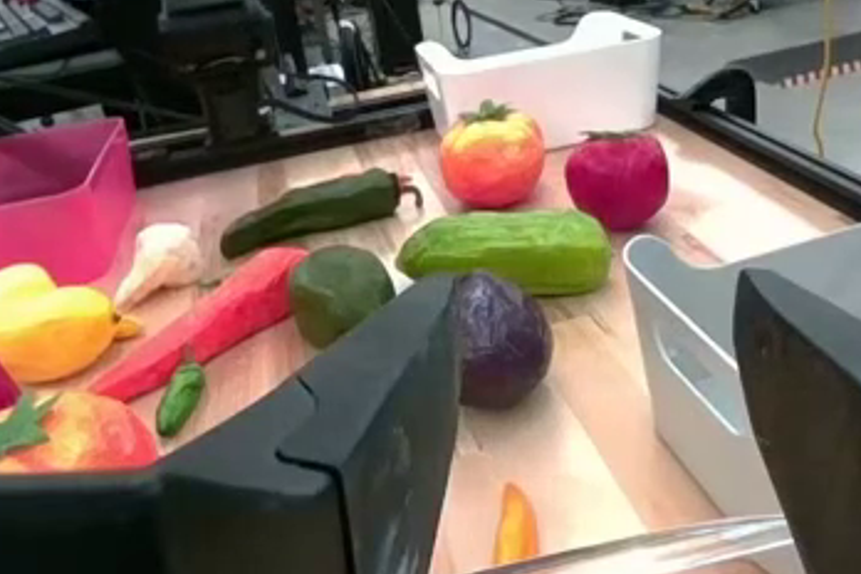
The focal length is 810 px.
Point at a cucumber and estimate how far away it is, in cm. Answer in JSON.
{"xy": [350, 201], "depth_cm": 56.6}
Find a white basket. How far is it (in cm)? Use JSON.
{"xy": [580, 82], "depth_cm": 65.9}
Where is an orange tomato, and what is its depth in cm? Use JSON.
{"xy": [493, 144], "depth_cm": 54.7}
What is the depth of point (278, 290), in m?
0.462
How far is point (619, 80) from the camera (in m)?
0.672
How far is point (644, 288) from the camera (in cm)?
30.5
